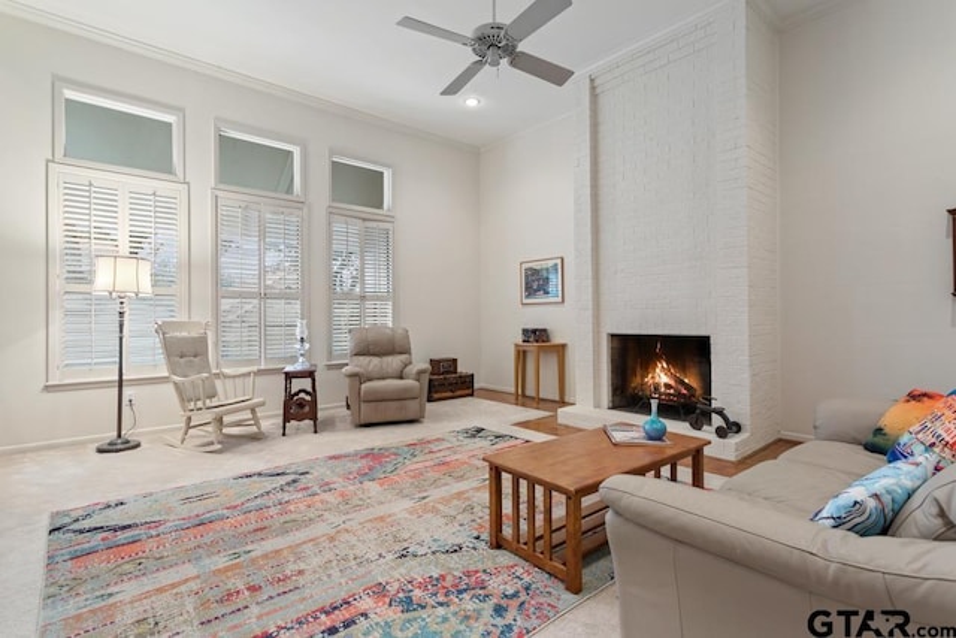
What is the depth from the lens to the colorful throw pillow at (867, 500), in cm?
110.5
